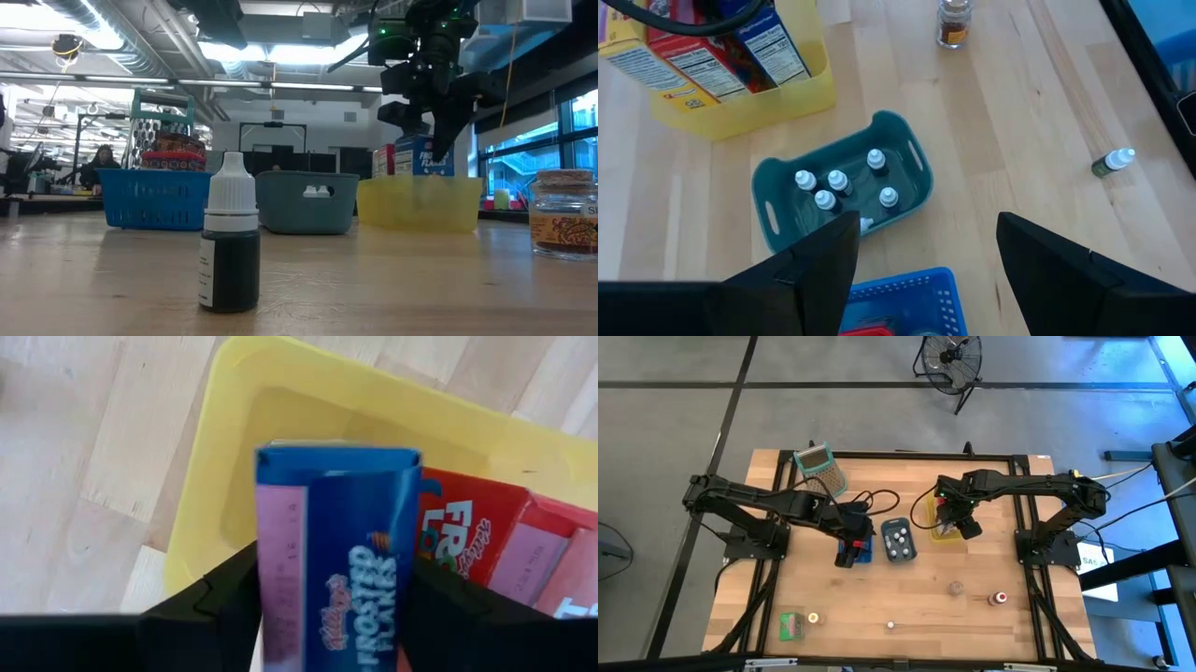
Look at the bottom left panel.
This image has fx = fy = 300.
In tool coordinates, the vertical delta from the gripper's pointing axis to the yellow tray at (280,420) is 3.7 centimetres up.
Measured along the approach axis, the fingertips are short of the yellow tray at (280,420) by 9.9 centimetres.
To line the gripper up with the blue carton at (337,551) in its own frame, it must move 2.0 centimetres up.
